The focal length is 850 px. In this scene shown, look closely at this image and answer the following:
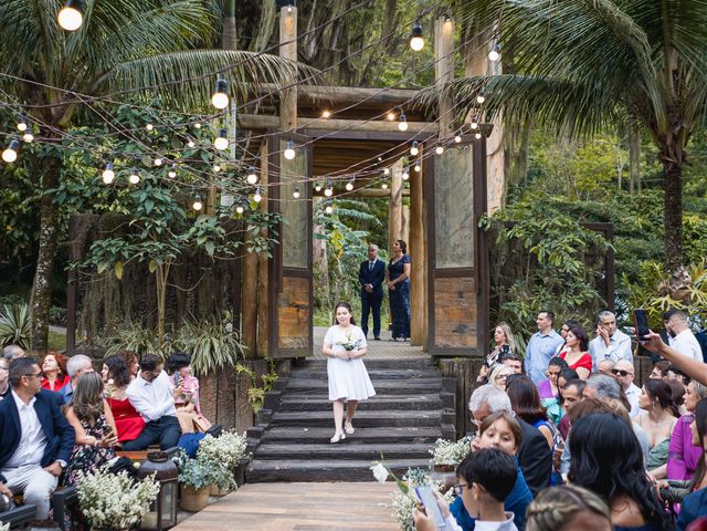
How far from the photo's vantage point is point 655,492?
3340 millimetres

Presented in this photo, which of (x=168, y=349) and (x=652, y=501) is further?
(x=168, y=349)

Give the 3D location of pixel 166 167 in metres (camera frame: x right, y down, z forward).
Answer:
(-2.44, -1.27, 11.12)

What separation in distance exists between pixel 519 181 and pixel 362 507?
12578mm

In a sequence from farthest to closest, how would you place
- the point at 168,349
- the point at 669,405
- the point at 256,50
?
the point at 256,50 > the point at 168,349 > the point at 669,405

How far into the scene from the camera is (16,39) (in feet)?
35.2

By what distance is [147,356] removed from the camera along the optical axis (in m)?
8.16

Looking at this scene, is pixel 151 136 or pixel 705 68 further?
pixel 151 136

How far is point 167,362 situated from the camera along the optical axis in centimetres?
942

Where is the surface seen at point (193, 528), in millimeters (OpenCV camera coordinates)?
(-1392, 2289, 7441)

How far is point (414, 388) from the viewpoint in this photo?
38.0ft

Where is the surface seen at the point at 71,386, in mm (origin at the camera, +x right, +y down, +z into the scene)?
(-2631, 1128, 7953)

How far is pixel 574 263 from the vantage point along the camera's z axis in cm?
1170

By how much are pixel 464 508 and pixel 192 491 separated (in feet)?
16.3

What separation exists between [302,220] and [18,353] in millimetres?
4624

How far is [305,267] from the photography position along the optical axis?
39.4ft

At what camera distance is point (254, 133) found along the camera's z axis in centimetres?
1352

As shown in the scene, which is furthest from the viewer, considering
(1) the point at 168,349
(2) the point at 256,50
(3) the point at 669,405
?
(2) the point at 256,50

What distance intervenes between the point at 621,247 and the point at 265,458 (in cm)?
892

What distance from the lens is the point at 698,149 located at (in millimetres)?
19422

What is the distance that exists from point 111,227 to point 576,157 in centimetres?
1497

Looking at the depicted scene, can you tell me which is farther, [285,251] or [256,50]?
[256,50]

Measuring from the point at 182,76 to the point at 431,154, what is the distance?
3.61 meters
